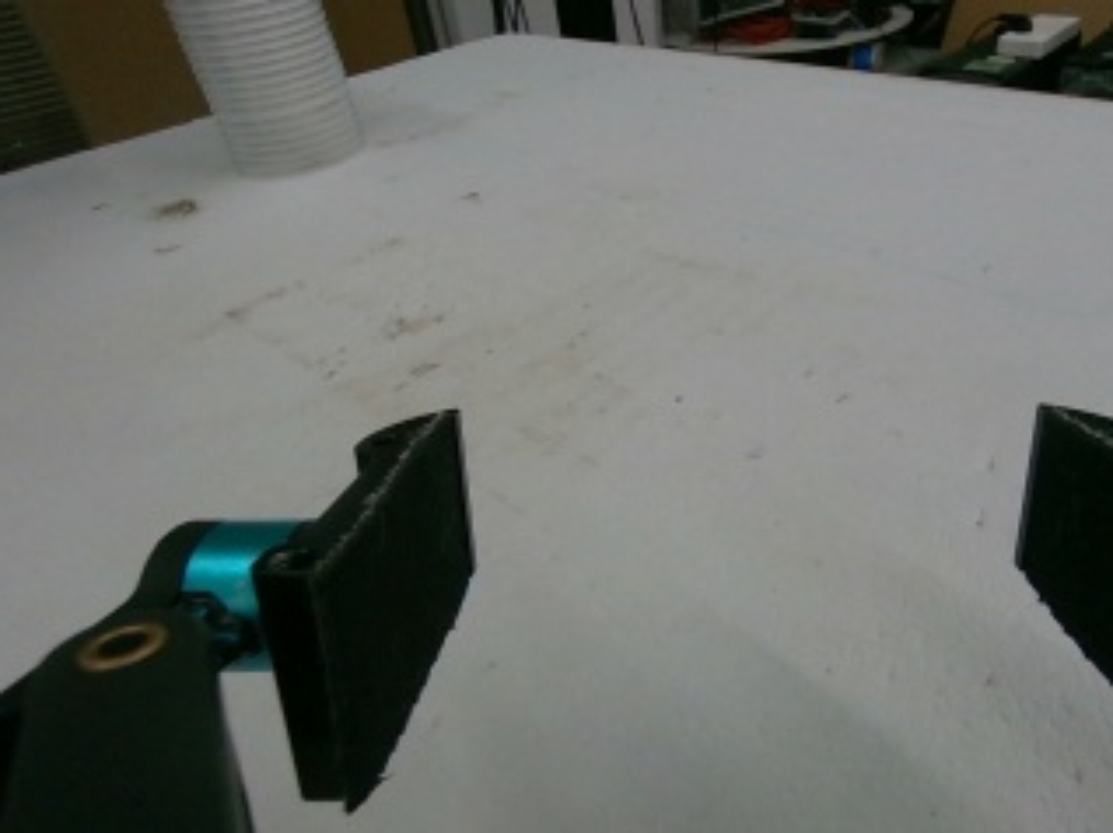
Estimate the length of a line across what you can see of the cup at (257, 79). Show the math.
Physical span ≈ 6.9 cm
Opposite edges: (206, 97), (338, 51)
Span in the image = sqrt((338 - 206)^2 + (97 - 51)^2) = 140 px
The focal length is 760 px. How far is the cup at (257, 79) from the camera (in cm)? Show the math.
Distance = focal length * physical span / span in the image = 760 * 6.9 / 140 = 37.5 cm
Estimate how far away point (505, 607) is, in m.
0.161
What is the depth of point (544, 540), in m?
0.175
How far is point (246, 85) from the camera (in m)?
0.371
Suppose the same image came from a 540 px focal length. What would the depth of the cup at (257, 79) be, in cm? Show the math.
Distance = focal length * physical span / span in the image = 540 * 6.9 / 140 = 26.6 cm
